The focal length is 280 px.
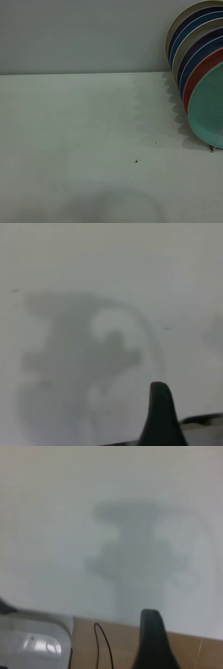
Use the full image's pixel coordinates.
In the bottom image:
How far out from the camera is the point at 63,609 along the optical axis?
0.438 metres

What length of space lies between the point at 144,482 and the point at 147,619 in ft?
1.107

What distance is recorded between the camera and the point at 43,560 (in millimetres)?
423

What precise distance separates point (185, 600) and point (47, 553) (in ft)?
0.751

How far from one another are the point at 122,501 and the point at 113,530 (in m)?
0.045

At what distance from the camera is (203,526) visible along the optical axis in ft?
1.446

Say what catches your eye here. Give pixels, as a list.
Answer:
- thin black cable [108, 646]

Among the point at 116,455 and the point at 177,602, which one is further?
the point at 177,602

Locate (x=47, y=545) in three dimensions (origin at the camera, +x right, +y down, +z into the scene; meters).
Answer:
(-0.096, -0.018, 0.420)

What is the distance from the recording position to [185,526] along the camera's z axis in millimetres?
438

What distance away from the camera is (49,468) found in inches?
15.83

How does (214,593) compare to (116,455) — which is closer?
(116,455)

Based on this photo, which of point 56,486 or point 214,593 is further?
point 214,593

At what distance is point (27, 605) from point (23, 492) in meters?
0.170

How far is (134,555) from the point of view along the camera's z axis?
437mm

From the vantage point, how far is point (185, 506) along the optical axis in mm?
433

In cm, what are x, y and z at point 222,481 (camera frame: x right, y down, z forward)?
(16.4, -11.3, 43.2)

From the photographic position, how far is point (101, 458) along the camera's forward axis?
0.408m
